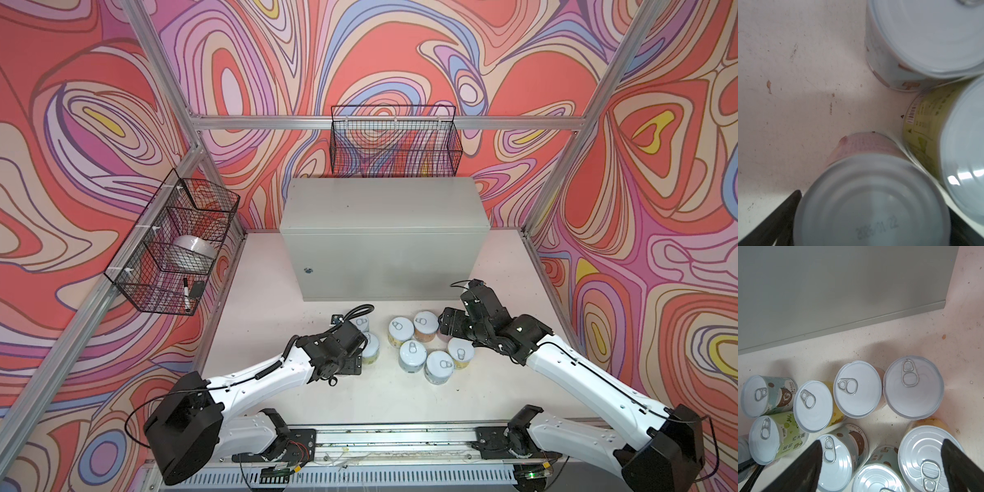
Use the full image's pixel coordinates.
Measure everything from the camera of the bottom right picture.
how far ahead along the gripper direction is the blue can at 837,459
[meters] 0.058 m forward.
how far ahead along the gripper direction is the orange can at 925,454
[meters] 0.039 m forward.
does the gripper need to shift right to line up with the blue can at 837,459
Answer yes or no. no
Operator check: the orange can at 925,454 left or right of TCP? For the orange can at 925,454, it's right.
